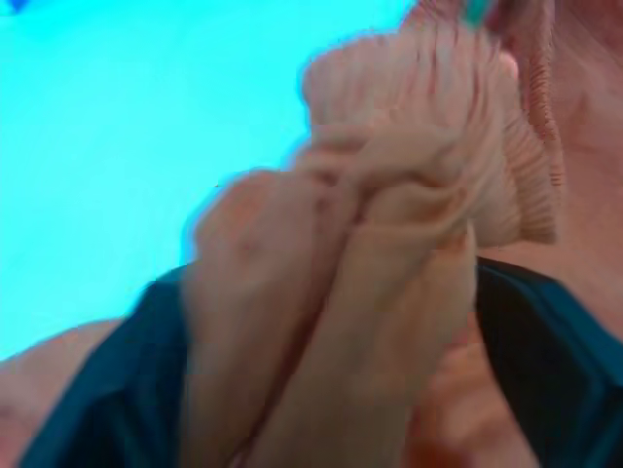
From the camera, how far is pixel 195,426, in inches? I'd say 2.6 inches.
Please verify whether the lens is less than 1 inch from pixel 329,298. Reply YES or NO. NO
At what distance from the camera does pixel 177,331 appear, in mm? That's 66 millimetres.
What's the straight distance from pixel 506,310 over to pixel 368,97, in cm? ~5.6 centimetres
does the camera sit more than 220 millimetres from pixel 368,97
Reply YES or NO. NO
